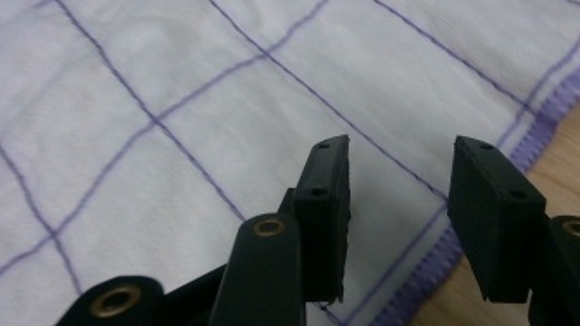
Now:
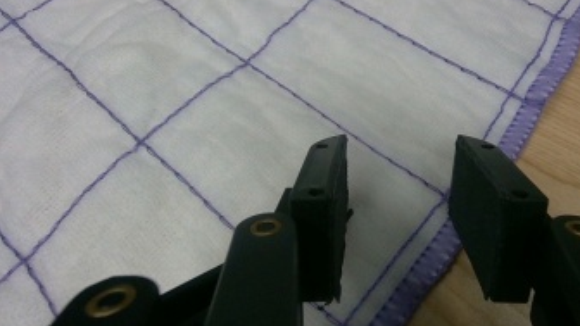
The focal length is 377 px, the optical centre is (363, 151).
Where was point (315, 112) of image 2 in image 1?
[329, 108]
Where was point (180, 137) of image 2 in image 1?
[197, 123]
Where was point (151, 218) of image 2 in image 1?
[166, 202]
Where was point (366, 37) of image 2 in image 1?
[387, 32]
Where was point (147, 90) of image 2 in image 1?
[168, 73]
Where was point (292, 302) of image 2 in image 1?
on the gripper
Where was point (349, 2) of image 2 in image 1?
out of view
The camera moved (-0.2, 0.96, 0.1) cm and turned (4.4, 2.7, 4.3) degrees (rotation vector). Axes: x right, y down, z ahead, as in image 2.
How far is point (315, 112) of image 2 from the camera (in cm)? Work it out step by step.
In image 1: (329, 108)
Lens distortion: small
With the camera's turn undone = (329, 108) rotated by (-4.4, -2.7, -4.3) degrees = (309, 140)
Shift in y = 140 - 112 = 28 px
Pixels from centre = 140 - 151 = -11 px
Depth = (focal length · move down - pixels from centre · move ahead) / shift = (377 · 0.96 - (-11) · 0.1) / 28 = (361.92 - (-1.1)) / 28 = 363.02 / 28 = 13.0 cm
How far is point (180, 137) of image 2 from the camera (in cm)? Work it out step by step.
In image 1: (197, 123)
Lens distortion: small
With the camera's turn undone = (197, 123) rotated by (-4.4, -2.7, -4.3) degrees = (175, 165)
Shift in y = 165 - 137 = 28 px
Pixels from centre = 165 - 151 = 14 px
Depth = (focal length · move down - pixels from centre · move ahead) / shift = (377 · 0.96 - 14 · 0.1) / 28 = (361.92 - 1.4) / 28 = 360.52 / 28 = 12.9 cm
